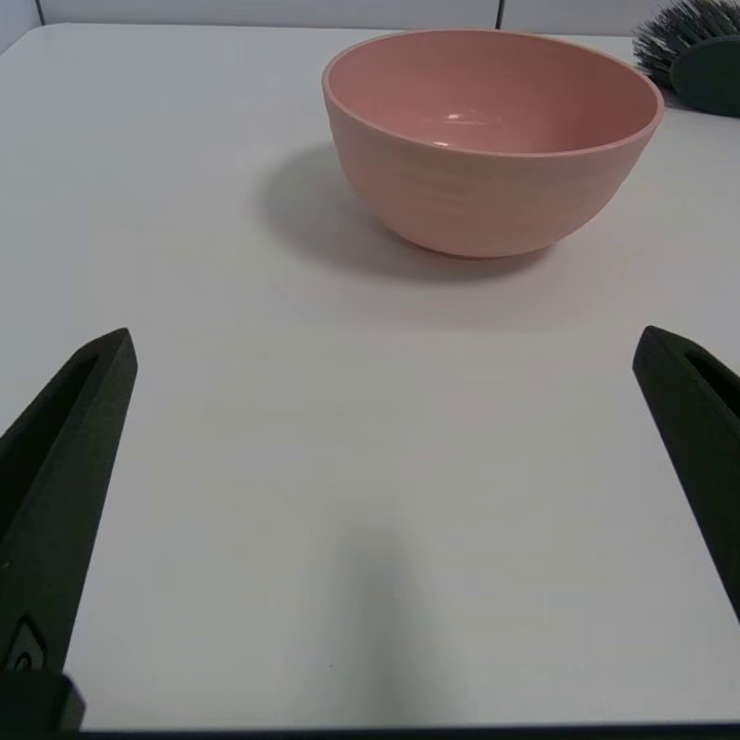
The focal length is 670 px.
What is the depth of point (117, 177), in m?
0.38
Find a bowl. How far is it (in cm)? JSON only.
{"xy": [495, 121], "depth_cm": 36.0}
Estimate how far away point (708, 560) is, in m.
0.20
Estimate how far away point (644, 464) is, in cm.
23.1
